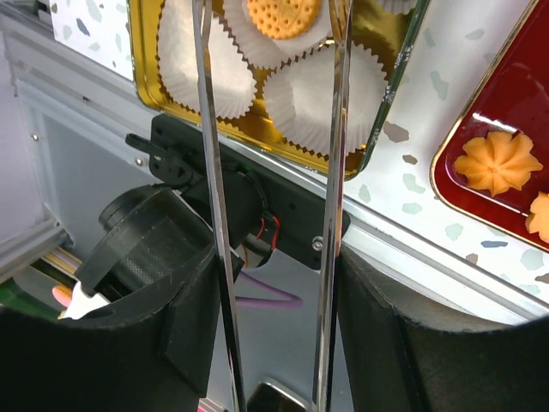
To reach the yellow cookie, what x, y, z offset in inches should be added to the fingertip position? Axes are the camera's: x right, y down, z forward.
(0.0, -5.3, 2.2)

